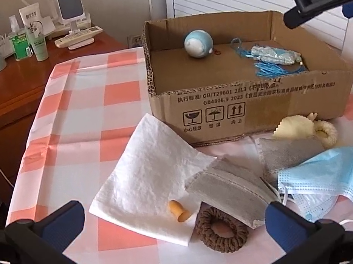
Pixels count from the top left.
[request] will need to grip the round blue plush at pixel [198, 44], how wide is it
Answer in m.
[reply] 0.047 meters
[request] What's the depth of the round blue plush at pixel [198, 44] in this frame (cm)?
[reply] 42.6 centimeters
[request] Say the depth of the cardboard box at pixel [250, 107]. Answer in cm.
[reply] 29.6 centimeters
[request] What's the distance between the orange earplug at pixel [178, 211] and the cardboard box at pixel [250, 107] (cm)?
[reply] 13.4 centimeters
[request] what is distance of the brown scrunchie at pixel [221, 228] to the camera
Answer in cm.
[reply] 24.2 centimeters
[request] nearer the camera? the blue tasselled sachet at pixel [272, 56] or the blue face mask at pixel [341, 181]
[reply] the blue face mask
